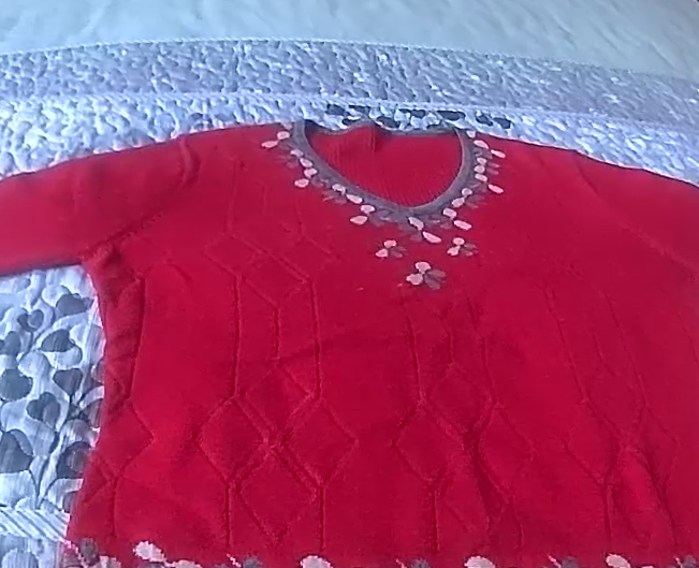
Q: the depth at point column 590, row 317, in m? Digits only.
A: 0.43
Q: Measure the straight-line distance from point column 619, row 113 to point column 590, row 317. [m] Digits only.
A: 0.38
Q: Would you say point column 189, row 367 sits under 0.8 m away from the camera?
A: yes
